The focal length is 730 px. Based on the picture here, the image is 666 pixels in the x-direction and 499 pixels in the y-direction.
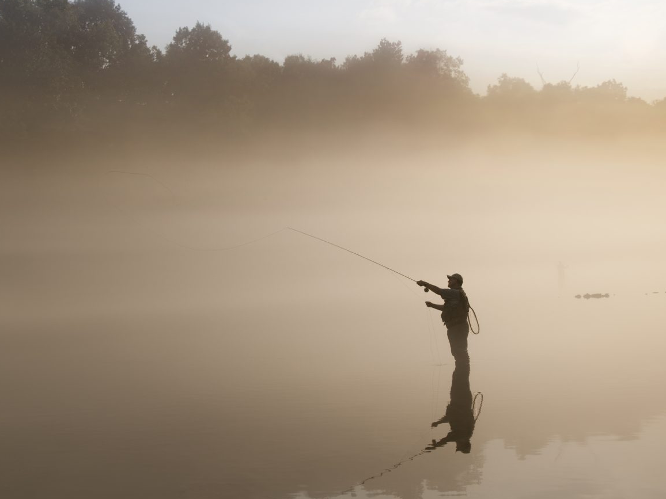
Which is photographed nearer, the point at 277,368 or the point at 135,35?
the point at 277,368

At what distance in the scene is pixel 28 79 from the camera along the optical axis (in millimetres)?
57992

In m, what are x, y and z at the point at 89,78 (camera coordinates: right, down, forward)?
(-21.31, -14.99, 62.99)

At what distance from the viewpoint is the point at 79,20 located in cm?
6240

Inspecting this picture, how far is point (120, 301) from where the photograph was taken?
52752 millimetres

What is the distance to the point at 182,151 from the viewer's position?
6980 cm

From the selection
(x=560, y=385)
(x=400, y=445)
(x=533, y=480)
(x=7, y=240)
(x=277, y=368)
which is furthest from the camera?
(x=7, y=240)

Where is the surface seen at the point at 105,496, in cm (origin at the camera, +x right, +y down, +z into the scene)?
(-259, 281, 819)

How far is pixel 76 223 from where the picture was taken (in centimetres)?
6551

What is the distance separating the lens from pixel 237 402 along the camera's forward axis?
45.9 ft

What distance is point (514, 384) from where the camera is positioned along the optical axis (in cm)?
1533

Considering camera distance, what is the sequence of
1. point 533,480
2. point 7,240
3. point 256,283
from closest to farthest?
point 533,480 < point 7,240 < point 256,283

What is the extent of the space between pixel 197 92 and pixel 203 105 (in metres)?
1.20

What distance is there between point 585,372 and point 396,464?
29.0 ft

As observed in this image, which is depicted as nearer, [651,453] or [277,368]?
[651,453]

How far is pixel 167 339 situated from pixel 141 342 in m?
1.09

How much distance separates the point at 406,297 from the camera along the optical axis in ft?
190

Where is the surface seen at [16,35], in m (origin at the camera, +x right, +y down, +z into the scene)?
(-25.22, -17.03, 57.06)

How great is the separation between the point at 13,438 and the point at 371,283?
68.5 metres

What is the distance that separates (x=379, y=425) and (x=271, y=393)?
3852mm

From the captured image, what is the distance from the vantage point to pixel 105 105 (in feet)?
214

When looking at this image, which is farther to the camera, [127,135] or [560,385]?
[127,135]

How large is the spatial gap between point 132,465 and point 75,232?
5866cm
